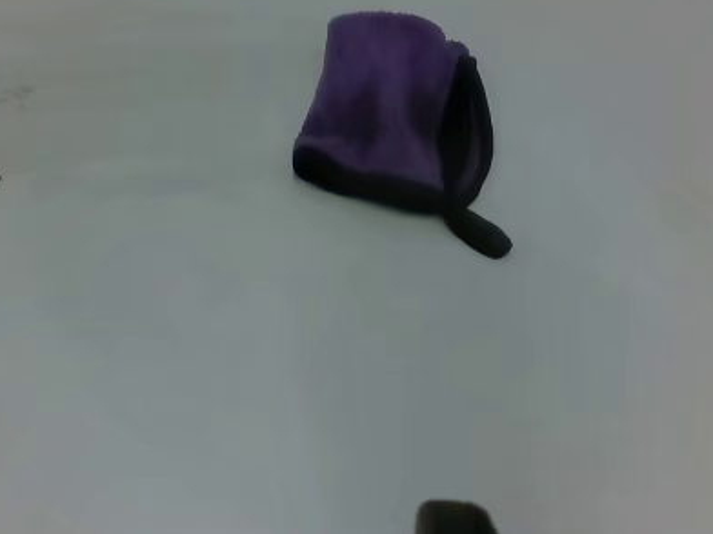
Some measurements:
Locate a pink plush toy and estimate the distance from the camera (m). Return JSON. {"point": null, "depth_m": null}
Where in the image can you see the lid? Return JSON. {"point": null}
Point to the rag. Return JSON. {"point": [395, 124]}
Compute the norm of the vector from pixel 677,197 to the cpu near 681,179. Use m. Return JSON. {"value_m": null}
